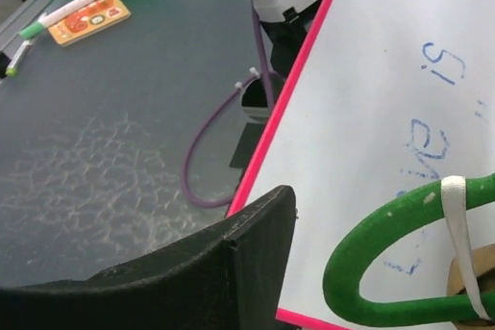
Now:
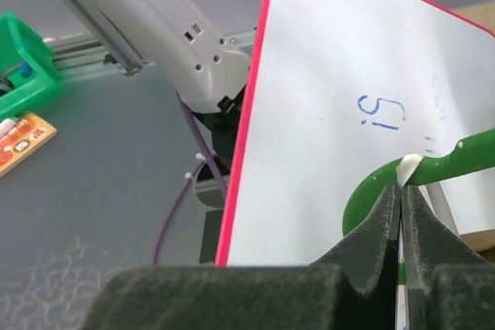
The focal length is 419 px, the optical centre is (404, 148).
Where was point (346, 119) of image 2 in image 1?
[408, 59]
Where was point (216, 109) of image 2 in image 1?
[281, 18]
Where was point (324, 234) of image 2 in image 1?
[361, 155]
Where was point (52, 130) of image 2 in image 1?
[126, 13]
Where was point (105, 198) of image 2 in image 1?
[158, 86]
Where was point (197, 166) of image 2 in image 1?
[249, 79]
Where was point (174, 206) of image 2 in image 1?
[219, 109]
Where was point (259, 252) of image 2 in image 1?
[299, 150]
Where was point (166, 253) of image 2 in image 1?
[202, 149]
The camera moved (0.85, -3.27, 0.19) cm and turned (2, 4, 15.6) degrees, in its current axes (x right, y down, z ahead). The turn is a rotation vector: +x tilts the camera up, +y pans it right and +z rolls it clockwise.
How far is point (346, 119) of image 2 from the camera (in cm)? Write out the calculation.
Same point in image 1: (408, 59)
Lens distortion: small
Without the rotation = (408, 59) rotated by (-2, -4, -15.6) degrees = (357, 80)
Disparity in y = 80 − 119 = -39 px
Pixels from centre = 80 − 148 = -68 px
Depth = (focal length × move down − pixels from centre × move ahead) / disparity = (419 × (-3.27) − (-68) × 0.19) / (-39) = (-1370.13 − (-12.92)) / (-39) = -1357.21 / (-39) = 34.8 cm
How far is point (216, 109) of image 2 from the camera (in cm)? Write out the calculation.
Same point in image 1: (281, 18)
Lens distortion: small
Without the rotation = (281, 18) rotated by (-2, -4, -15.6) degrees = (221, 73)
Disparity in y = 73 − 109 = -36 px
Pixels from centre = 73 − 148 = -75 px
Depth = (focal length × move down − pixels from centre × move ahead) / disparity = (419 × (-3.27) − (-75) × 0.19) / (-36) = (-1370.13 − (-14.25)) / (-36) = -1355.88 / (-36) = 37.7 cm
